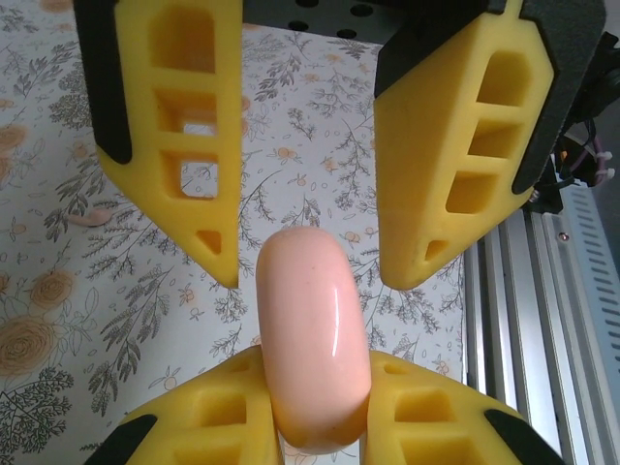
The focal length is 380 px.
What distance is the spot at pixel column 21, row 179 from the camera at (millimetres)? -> 324 mm.
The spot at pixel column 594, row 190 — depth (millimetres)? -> 430 mm.
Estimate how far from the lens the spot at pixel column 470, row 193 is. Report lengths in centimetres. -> 9.0 cm.
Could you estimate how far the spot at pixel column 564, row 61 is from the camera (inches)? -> 2.9 in.
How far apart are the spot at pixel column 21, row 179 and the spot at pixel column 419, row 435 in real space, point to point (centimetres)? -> 38.7 cm.
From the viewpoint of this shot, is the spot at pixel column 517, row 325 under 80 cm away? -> Yes.
